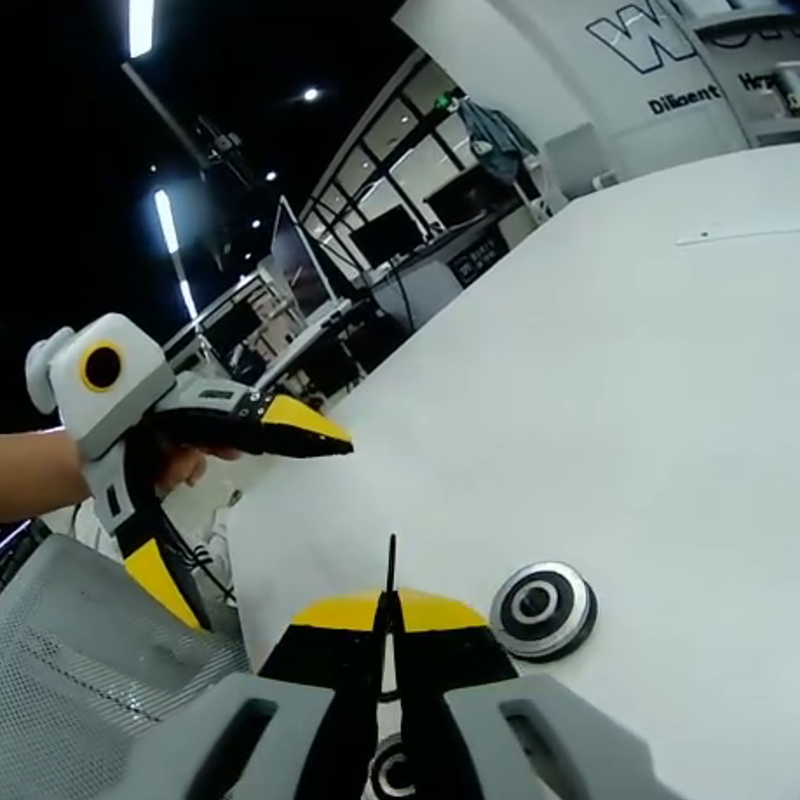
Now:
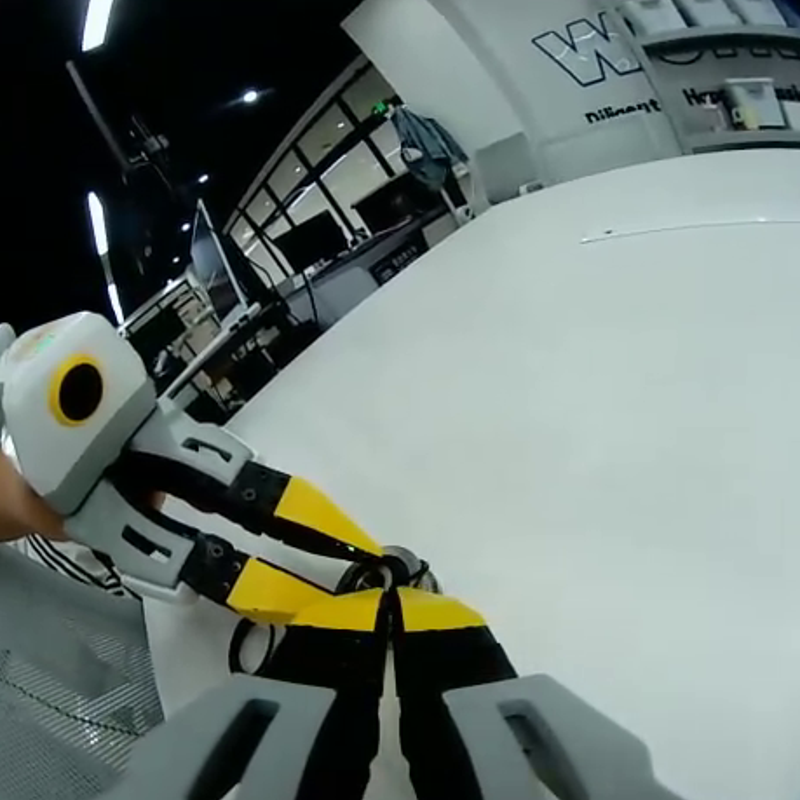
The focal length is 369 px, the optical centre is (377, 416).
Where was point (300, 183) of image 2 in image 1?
[369, 179]
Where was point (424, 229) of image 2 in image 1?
[500, 223]
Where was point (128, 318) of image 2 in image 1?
[201, 313]
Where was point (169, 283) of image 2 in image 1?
[242, 278]
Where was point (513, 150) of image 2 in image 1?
[582, 141]
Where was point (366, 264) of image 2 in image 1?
[444, 258]
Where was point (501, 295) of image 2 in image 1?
[605, 297]
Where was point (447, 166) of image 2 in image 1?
[517, 159]
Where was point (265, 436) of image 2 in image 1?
[367, 436]
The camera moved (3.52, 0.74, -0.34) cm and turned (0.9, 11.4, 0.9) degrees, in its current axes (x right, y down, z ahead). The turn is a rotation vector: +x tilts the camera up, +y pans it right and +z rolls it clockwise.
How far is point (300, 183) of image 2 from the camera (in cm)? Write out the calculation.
Same point in image 1: (369, 179)
Lens distortion: too large to triangulate
Depth by eye ≈ 372.0 cm
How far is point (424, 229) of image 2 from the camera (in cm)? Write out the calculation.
Same point in image 1: (500, 223)
Lens distortion: too large to triangulate
Depth by eye ≈ 210.3 cm
